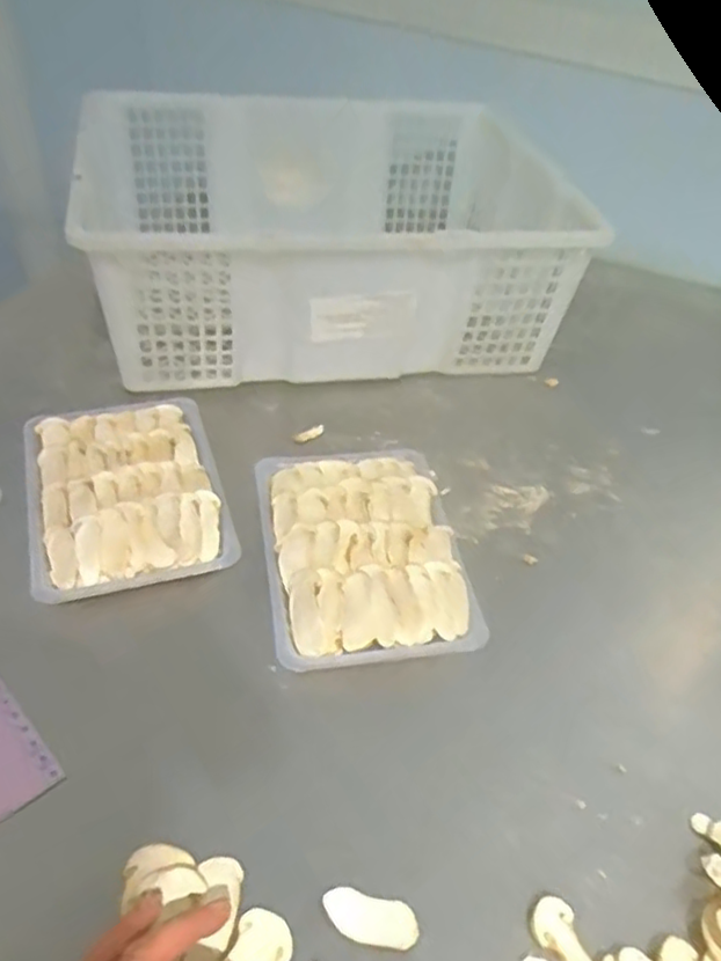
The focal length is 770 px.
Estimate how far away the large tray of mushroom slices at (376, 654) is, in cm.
59.3
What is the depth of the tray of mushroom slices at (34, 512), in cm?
61.6
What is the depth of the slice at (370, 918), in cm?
41.2
